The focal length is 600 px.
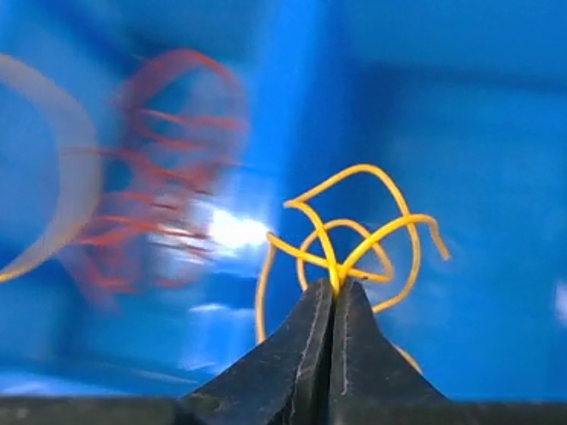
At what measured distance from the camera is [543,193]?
0.315 meters

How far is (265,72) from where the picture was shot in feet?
0.823

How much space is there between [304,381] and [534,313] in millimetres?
253

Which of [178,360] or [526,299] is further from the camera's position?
[178,360]

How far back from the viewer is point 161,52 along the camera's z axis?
395 mm

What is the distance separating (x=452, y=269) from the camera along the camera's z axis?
0.317 m

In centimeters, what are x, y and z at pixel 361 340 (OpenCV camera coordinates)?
(1.3, 2.2, 10.1)

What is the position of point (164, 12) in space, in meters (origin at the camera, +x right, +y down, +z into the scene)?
(-0.068, -0.116, 0.358)

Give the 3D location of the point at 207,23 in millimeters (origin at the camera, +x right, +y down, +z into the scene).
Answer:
(-43, -110, 357)

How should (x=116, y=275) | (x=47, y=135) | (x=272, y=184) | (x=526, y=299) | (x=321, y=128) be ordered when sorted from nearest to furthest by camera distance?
(x=272, y=184)
(x=321, y=128)
(x=526, y=299)
(x=47, y=135)
(x=116, y=275)

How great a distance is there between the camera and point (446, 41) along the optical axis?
0.313 metres

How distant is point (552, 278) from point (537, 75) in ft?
0.369

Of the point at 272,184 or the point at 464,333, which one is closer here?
the point at 272,184

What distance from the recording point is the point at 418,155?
1.110 feet

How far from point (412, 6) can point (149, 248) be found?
0.202 metres

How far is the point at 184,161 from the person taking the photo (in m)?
0.373

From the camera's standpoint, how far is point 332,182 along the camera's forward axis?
0.310 m

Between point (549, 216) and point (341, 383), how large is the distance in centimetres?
26.7

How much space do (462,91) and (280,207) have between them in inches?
6.49

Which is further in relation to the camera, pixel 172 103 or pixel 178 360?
pixel 172 103

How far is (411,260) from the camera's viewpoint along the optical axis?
1.061 ft

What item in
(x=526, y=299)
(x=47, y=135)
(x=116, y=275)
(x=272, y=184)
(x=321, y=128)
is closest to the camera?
(x=272, y=184)

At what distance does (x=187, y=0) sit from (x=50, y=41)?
7.5 cm
